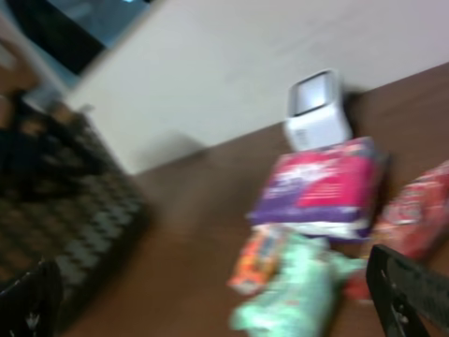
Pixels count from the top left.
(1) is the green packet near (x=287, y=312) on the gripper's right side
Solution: Yes.
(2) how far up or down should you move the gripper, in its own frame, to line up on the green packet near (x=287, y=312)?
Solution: Down by 0.147 m.
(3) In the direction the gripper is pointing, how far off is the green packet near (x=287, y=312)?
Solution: Roughly 0.111 m.
